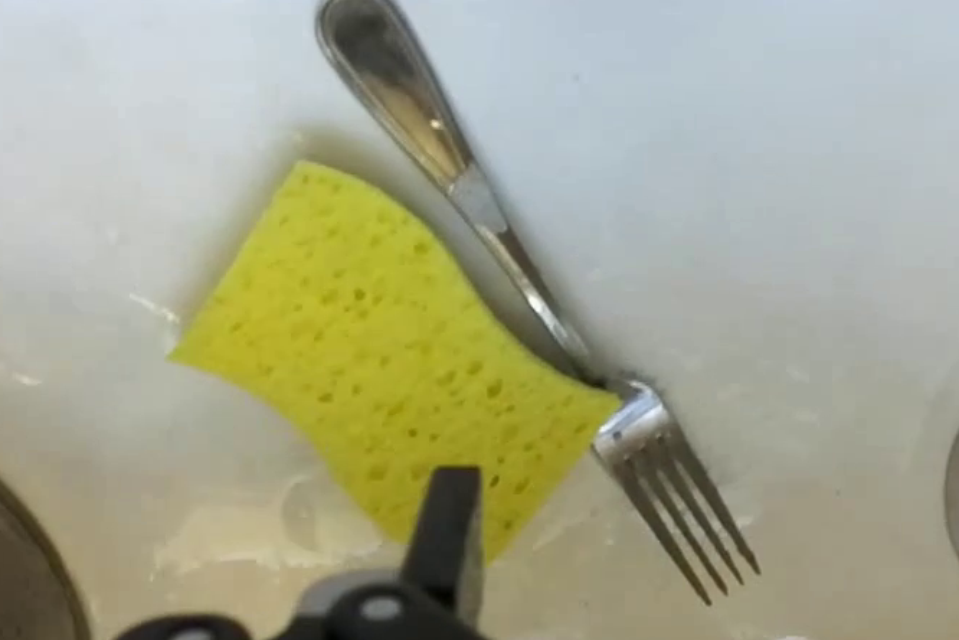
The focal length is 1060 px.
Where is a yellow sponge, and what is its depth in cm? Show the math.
Location: (347, 327)
Opposite edges: (243, 246), (548, 494)
Size in pixels = √((548 − 243)² + (494 − 246)²) = 393 px
Actual size ≈ 12.0 cm
Depth = focal length × actual size ÷ size in pixels = 1060 × 12.0 ÷ 393 = 32.4 cm
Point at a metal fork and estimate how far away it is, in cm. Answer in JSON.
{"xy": [642, 450], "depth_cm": 34.2}
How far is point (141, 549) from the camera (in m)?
0.336
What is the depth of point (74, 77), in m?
0.295
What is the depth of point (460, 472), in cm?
14.9
